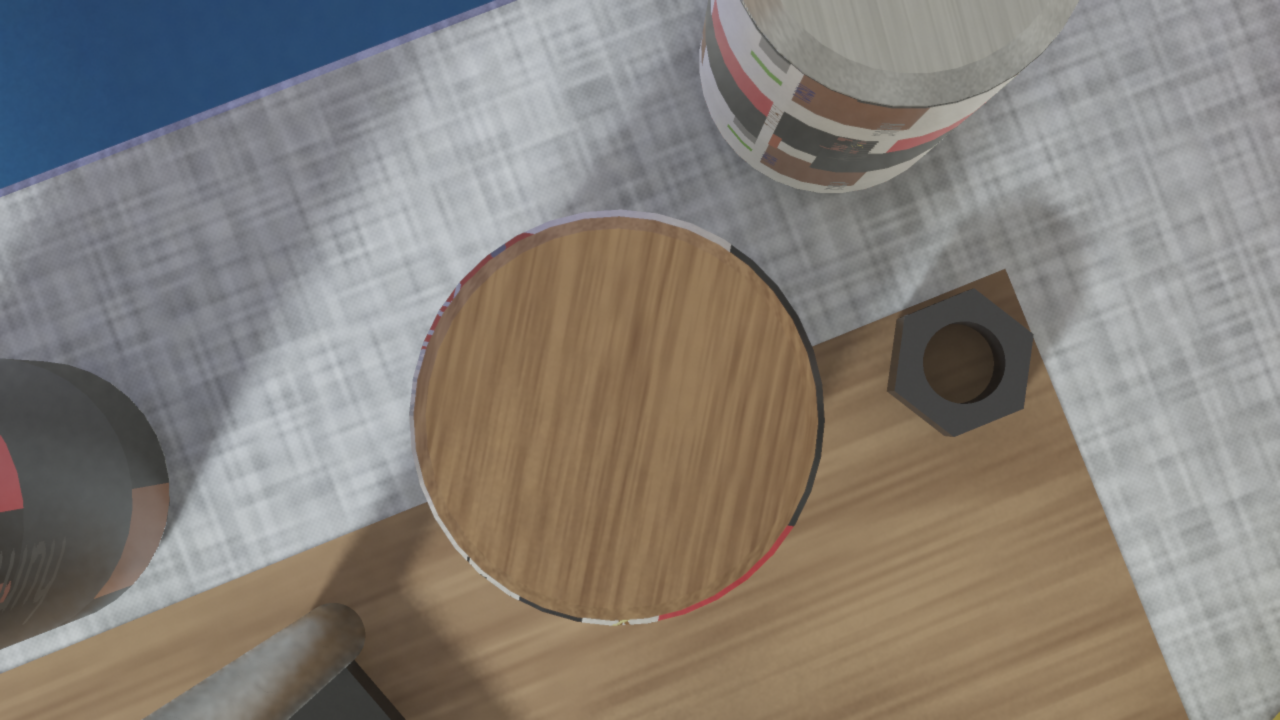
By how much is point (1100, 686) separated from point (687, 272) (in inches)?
6.49

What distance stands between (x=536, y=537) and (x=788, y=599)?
5.03 inches

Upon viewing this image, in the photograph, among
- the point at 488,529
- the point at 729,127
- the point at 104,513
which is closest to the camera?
the point at 488,529

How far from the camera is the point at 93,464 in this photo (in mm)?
369

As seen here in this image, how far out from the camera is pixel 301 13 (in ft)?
3.878

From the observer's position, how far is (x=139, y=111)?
3.875 feet

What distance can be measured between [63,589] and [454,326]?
0.096 m

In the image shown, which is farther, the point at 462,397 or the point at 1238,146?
the point at 1238,146

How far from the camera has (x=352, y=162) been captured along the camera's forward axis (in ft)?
1.411

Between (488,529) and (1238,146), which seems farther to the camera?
(1238,146)

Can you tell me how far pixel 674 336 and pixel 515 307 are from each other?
2.4 cm

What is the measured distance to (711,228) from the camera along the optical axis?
43.0 centimetres

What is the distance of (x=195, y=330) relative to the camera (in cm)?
42.9

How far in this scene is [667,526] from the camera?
31.1 cm

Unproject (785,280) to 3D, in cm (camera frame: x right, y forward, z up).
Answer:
(3.0, 43.0, 1.6)

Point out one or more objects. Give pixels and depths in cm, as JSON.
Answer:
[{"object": "nut", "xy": [1004, 350], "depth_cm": 41.5}]

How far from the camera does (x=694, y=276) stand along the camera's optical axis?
0.311 metres

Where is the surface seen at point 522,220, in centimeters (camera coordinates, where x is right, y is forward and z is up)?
(-2.4, 43.0, 2.8)
